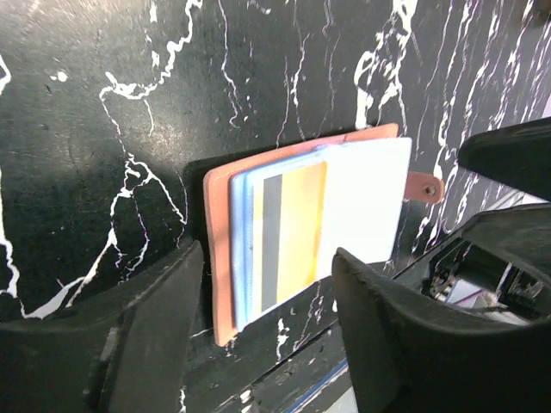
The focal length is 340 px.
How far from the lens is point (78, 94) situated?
110 millimetres

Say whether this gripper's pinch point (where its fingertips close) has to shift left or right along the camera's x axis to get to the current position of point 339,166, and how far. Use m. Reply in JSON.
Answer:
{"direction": "right", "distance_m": 0.044}

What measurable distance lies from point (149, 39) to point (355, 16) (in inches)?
4.70

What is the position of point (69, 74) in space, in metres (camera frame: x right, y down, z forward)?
(-0.063, -0.043, 0.106)

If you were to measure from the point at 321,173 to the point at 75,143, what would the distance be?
12.4cm

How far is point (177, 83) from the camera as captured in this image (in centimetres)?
13.0

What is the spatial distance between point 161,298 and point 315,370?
25.5cm

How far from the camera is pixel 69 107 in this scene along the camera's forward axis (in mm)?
109

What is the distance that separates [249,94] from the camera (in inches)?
6.08

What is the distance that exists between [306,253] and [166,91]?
0.126 meters

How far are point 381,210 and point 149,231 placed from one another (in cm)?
15.7

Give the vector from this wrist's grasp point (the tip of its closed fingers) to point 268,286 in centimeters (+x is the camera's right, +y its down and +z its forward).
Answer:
(0.1, 2.6, 4.7)

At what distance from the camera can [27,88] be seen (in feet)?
0.329

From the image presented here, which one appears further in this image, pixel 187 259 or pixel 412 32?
pixel 412 32

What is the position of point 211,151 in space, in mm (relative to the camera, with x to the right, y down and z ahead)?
(-26, -26, 152)

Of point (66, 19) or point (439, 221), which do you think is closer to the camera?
point (66, 19)

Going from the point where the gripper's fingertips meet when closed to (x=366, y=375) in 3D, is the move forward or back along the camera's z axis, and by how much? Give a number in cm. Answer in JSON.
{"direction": "back", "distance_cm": 5.0}

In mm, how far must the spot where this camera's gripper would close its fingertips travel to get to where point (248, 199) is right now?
27

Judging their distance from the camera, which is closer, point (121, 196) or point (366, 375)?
point (366, 375)

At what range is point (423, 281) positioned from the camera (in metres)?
0.431

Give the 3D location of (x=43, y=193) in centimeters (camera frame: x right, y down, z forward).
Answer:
(-7.6, -0.5, 11.2)

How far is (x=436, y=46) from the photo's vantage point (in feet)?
0.824

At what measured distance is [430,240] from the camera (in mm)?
396

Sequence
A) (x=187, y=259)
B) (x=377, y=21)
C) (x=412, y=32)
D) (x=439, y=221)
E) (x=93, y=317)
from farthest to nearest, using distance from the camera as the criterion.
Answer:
(x=439, y=221) → (x=412, y=32) → (x=377, y=21) → (x=187, y=259) → (x=93, y=317)

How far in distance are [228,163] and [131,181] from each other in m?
0.046

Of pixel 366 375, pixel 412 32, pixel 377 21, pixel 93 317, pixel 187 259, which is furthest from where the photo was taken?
pixel 412 32

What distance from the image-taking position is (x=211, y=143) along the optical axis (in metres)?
0.150
